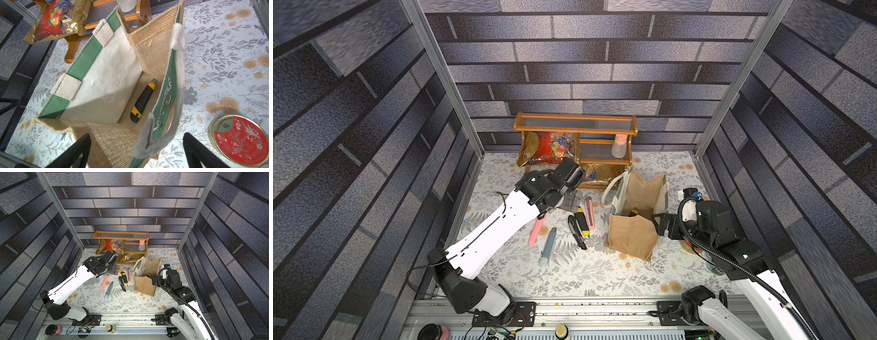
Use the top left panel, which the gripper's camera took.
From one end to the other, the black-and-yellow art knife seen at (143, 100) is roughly 16.5 cm.
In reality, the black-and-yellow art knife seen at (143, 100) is 3.6 cm wide.
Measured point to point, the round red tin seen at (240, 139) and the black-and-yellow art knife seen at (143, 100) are 25.5 cm apart.
